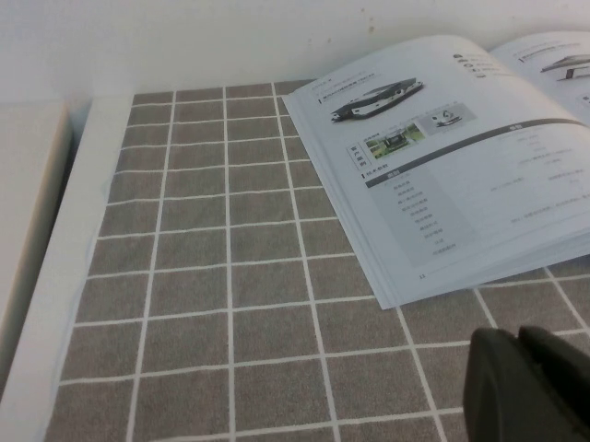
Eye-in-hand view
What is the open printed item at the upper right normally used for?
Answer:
It is normally used for reading and looking up information.
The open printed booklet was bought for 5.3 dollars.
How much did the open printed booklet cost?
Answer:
The booklet cost 5.3 dollars.
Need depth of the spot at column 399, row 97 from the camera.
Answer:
about 491 millimetres
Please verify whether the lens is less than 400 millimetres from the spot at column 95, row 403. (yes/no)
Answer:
yes
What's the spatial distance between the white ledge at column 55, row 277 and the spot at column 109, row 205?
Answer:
about 79 millimetres
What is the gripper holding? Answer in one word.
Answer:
Nothing
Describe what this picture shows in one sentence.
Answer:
An open book or catalogue with printed text and pictures lies on a grey-brown surface with a grid of white lines, with a pale wall behind it and a dark object at the lower right corner.
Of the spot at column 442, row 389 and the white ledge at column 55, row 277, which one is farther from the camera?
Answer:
the white ledge at column 55, row 277
